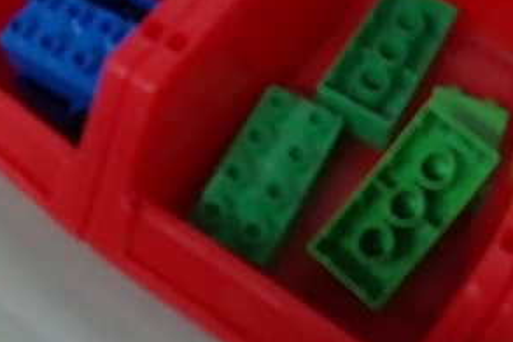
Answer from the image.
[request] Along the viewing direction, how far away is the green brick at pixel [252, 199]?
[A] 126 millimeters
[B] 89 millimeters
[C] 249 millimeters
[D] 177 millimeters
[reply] C
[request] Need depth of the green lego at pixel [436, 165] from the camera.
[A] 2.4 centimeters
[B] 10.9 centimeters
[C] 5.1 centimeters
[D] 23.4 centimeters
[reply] D
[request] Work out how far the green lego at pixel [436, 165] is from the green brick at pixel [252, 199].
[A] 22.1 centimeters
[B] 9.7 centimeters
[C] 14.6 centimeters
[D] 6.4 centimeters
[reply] D
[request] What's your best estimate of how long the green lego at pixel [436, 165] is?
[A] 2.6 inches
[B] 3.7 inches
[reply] A
